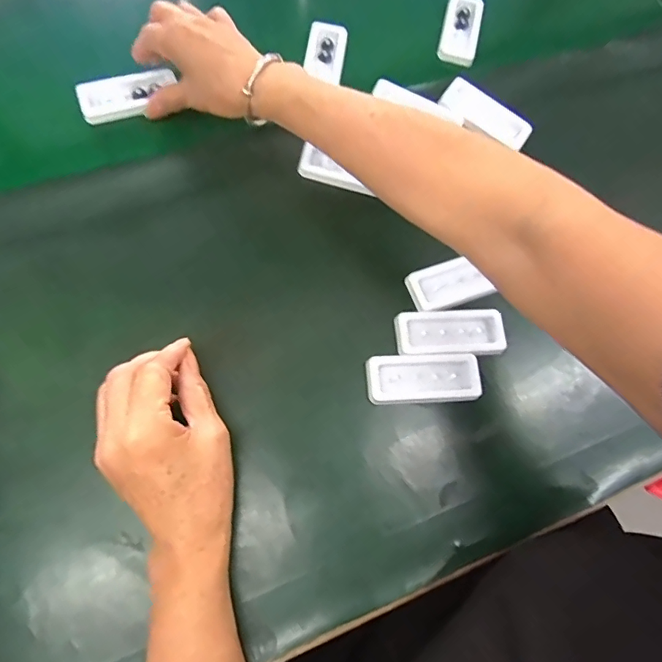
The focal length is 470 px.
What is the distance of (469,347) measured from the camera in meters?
0.38

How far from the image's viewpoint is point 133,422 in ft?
0.85

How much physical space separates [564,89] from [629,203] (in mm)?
215

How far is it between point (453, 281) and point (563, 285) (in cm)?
12.7

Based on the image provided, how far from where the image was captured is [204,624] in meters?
0.27

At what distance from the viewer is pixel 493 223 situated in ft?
0.93

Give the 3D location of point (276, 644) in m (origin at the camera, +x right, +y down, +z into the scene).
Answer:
(-0.035, 0.202, 0.302)

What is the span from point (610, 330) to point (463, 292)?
0.479 ft

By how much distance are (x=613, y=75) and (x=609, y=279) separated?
564 millimetres

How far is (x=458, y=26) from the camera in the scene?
1.641ft

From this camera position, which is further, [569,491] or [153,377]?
[569,491]

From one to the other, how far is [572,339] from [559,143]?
0.65 metres

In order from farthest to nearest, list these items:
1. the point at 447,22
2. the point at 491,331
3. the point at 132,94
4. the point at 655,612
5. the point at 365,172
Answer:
the point at 447,22 → the point at 132,94 → the point at 491,331 → the point at 365,172 → the point at 655,612

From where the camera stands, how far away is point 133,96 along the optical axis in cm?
43.1

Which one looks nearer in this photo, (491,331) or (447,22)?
(491,331)

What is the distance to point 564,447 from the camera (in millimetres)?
378

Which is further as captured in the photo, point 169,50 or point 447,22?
point 447,22

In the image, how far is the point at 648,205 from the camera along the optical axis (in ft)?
2.48

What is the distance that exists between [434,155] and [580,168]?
639 millimetres

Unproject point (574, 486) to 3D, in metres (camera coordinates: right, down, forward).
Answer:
(0.190, 0.122, 0.369)

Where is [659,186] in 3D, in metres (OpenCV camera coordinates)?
(0.498, -0.220, 0.721)

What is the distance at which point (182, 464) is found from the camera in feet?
0.88

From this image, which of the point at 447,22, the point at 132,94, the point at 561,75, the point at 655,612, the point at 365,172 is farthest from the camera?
the point at 561,75
